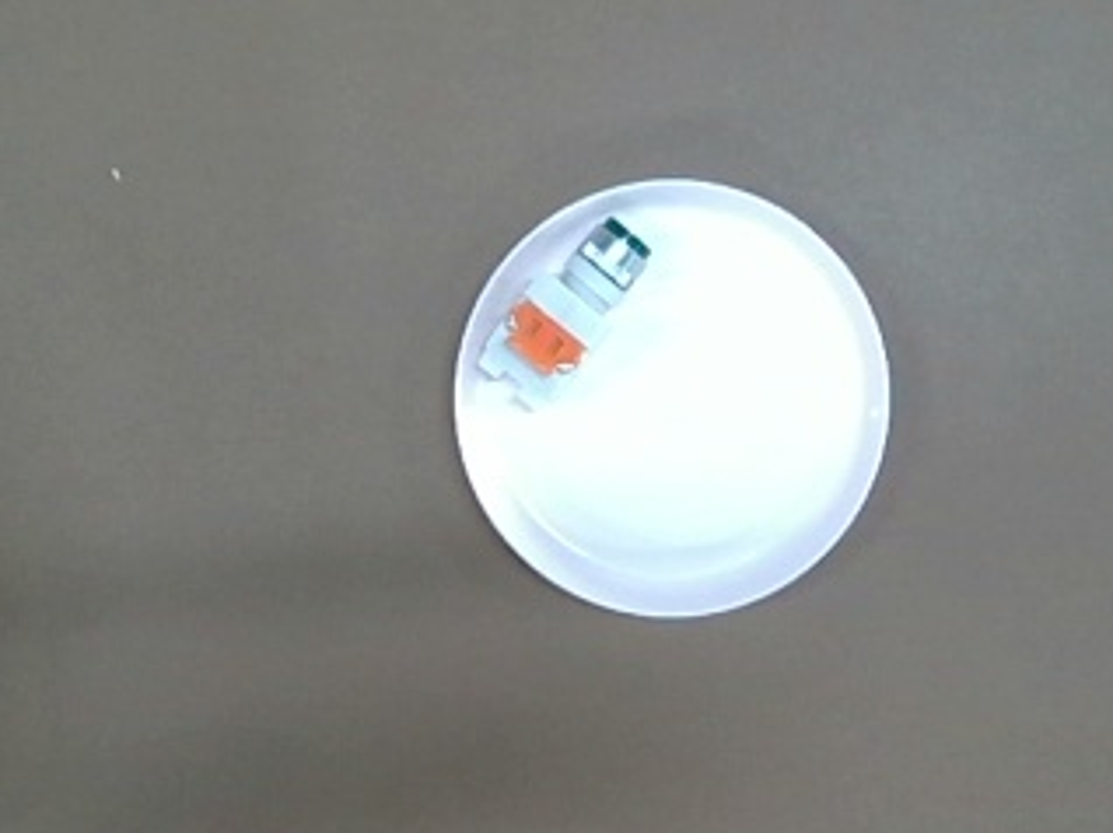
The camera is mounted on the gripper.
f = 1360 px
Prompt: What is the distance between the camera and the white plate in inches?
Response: 23.4 in

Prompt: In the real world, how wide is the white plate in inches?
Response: 7.3 in

